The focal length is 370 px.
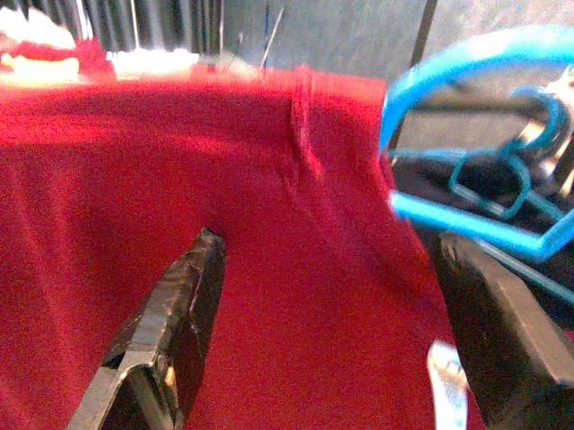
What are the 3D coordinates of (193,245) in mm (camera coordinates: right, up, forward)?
(-25, -8, 93)

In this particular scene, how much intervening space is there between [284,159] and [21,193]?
3.14 inches

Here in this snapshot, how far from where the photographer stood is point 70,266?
0.365 feet

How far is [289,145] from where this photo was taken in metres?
0.10

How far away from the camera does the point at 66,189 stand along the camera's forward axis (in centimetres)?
9.9

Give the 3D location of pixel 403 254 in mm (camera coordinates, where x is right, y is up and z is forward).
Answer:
(31, -11, 102)

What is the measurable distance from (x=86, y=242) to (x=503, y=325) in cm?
10.8

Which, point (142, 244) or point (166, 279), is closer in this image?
point (166, 279)

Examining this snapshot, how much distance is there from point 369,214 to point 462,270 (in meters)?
0.03

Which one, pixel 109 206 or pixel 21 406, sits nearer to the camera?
pixel 109 206

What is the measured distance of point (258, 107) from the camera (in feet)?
0.31

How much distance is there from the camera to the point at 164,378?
0.06 meters

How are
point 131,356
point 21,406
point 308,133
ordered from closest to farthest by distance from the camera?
point 131,356, point 308,133, point 21,406

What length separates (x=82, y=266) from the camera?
111 millimetres

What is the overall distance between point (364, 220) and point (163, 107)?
0.209 ft

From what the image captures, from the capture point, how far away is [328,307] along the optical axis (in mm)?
113

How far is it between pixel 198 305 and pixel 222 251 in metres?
0.02

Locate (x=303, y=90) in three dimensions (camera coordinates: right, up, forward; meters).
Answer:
(0.003, 0.029, 0.085)

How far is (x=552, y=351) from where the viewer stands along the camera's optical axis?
2.51 inches

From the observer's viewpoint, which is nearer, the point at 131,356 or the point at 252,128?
the point at 131,356

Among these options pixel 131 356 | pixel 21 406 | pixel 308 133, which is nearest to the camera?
pixel 131 356

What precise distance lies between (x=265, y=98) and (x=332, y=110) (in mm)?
16

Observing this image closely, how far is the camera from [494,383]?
2.83 inches
